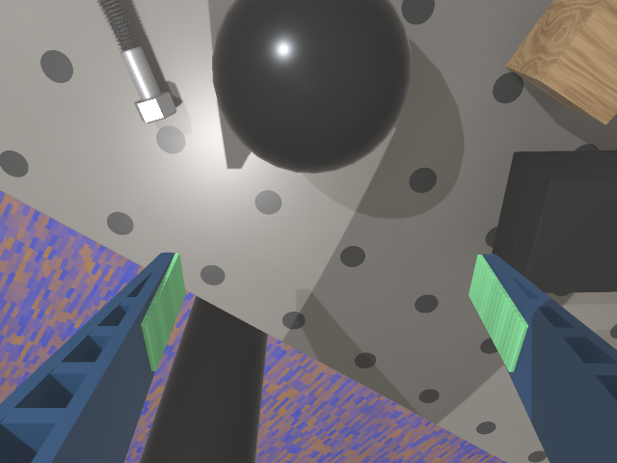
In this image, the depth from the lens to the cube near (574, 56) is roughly 141 millimeters.
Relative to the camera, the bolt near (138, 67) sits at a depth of 160 millimeters.
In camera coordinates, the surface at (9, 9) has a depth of 159 millimeters.
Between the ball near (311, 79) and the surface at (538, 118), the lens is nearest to the ball near (311, 79).
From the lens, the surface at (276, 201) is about 197 millimeters away.
